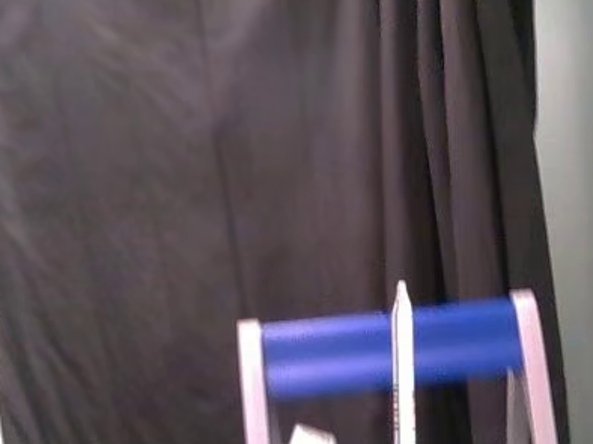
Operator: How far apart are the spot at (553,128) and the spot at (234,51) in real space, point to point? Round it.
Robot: Straight line: 2ft.
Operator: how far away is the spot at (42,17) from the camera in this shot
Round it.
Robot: It's roughly 5ft from the lens.
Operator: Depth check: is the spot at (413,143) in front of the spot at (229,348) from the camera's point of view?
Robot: Yes
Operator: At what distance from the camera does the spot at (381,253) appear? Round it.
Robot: I'd say 4ft.
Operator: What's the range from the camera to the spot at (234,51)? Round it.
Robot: Its depth is about 4ft.
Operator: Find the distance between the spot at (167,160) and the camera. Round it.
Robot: The spot at (167,160) sits about 4ft away.
